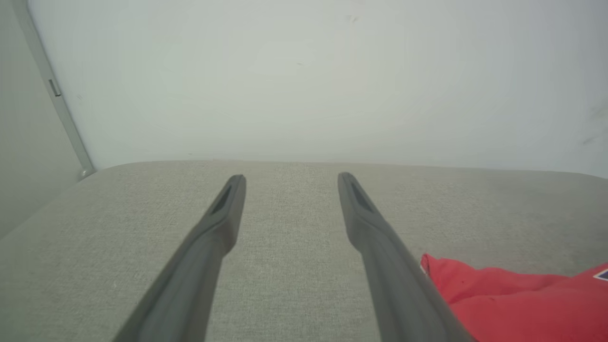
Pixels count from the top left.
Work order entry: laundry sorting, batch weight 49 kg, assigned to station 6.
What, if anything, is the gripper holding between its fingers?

Nothing.

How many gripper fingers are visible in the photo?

Two gripper fingers.

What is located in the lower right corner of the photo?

It is a piece of red fabric, possibly a garment.

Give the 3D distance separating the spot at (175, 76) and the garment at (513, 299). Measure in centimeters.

66.2 cm

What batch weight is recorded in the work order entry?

The recorded batch weight is 49 kg.

